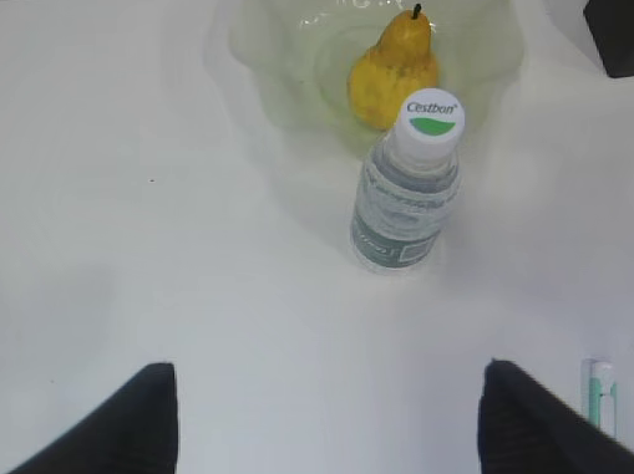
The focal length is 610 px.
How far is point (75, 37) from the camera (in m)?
0.522
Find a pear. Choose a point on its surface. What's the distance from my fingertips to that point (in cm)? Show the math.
Where the fingertips would meet: pixel (328, 405), depth ~ 12.0 cm
Pear: pixel (392, 72), depth ~ 43.4 cm
Forward = object depth - fingertip depth = 43.4 - 12.0 = 31.4 cm
Right of the fingertips ~ 5.1 cm
Down from the fingertips ~ -15.4 cm
Straight-line distance = sqrt(forward**2 + right**2 + down**2) = sqrt(31.4**2 + 5.1**2 + (-15.4)**2) = 35.3 cm
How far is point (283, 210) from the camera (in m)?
0.466
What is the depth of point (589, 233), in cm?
45.9
